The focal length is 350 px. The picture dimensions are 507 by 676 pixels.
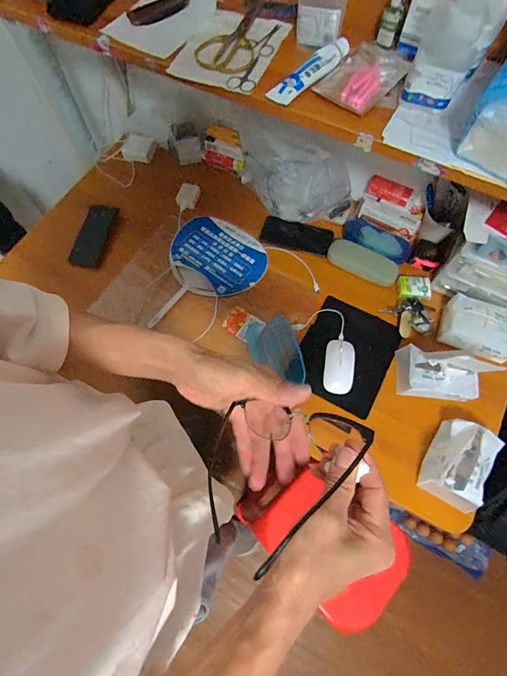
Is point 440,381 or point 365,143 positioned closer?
point 365,143

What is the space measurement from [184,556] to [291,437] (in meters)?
0.208

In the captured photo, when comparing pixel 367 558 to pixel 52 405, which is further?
pixel 52 405

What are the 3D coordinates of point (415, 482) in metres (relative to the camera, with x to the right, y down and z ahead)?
(0.288, 0.257, 0.617)

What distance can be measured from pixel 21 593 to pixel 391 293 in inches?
28.82

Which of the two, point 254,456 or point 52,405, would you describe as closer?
point 52,405

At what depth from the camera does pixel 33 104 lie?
0.965 m

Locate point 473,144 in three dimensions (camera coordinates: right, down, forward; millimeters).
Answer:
(252, -221, 395)

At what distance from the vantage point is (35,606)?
19.1cm

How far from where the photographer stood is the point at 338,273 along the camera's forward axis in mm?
763

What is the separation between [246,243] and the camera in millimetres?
800

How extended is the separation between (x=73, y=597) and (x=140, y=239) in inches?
29.51

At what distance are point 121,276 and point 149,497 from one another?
1.887ft

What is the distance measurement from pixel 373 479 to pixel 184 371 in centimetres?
19.7

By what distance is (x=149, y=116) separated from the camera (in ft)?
3.013

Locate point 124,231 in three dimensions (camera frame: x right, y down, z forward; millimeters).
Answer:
(-316, -260, 847)

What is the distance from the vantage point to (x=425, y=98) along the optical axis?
437mm

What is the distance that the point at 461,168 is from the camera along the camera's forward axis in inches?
16.26

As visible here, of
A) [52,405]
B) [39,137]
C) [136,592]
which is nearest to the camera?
[136,592]

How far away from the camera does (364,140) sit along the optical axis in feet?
1.460

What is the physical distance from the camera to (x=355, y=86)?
46.1 cm

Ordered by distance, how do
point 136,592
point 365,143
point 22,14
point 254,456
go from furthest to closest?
point 22,14 → point 365,143 → point 254,456 → point 136,592

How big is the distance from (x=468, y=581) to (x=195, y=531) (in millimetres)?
1295
